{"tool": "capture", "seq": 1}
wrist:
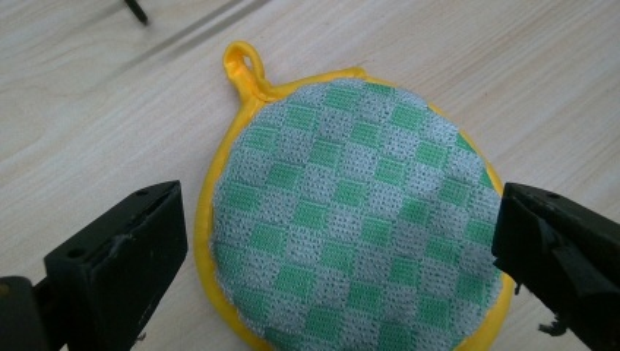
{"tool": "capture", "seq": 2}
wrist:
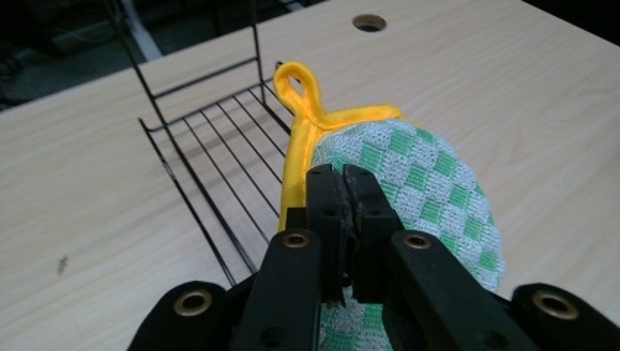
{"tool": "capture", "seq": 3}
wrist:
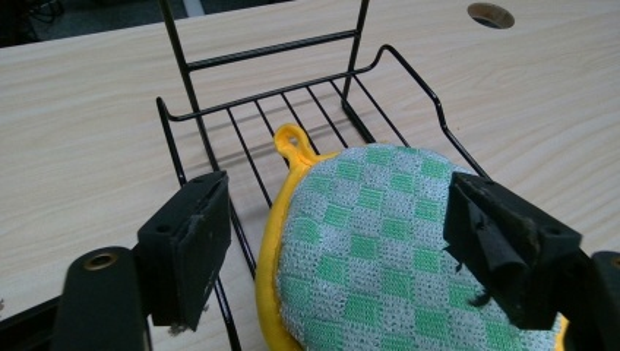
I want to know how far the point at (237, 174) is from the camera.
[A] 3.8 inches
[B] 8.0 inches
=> [B]
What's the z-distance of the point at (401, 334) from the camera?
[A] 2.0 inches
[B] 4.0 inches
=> [B]
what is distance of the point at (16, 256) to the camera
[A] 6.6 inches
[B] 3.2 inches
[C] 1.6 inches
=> [A]
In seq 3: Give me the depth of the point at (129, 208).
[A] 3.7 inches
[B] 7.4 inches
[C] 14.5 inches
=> [B]
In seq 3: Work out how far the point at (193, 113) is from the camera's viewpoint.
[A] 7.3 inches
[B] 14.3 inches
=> [A]
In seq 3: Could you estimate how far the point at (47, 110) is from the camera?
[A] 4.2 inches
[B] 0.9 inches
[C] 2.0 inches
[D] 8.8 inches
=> [D]
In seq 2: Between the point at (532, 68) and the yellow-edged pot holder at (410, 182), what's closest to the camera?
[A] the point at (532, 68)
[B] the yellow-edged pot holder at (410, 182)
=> [B]
